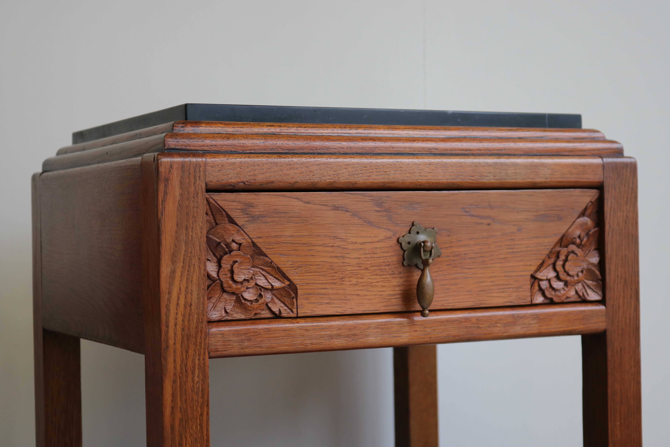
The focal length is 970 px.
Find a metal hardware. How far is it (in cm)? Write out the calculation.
Position in the image: (422, 260)
Edge pixels: (417, 222), (427, 315)
Size in pixels = √((427 - 417)² + (315 - 222)²) = 94 px
True size ≈ 7.3 cm
Distance = focal length × true size / size in pixels = 970 × 7.3 / 94 = 75.3 cm
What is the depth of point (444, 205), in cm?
76.5
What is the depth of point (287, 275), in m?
0.730
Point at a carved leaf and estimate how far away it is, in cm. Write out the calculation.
Position in the image: (242, 273)
Edge pixels: (207, 196), (268, 316)
Size in pixels = √((268 - 207)² + (316 - 196)²) = 135 px
True size ≈ 10.0 cm
Distance = focal length × true size / size in pixels = 970 × 10.0 / 135 = 71.9 cm
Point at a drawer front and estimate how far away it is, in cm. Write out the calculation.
Position in the image: (371, 250)
Edge pixels: (210, 258), (596, 234)
Size in pixels = √((596 - 210)² + (258 - 234)²) = 387 px
True size ≈ 29.9 cm
Distance = focal length × true size / size in pixels = 970 × 29.9 / 387 = 74.9 cm
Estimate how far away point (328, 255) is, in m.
0.737
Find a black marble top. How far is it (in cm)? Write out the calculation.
Position in the image: (325, 116)
Edge pixels: (72, 136), (579, 116)
Size in pixels = √((579 - 72)² + (136 - 116)²) = 507 px
True size ≈ 41.1 cm
Distance = focal length × true size / size in pixels = 970 × 41.1 / 507 = 78.6 cm
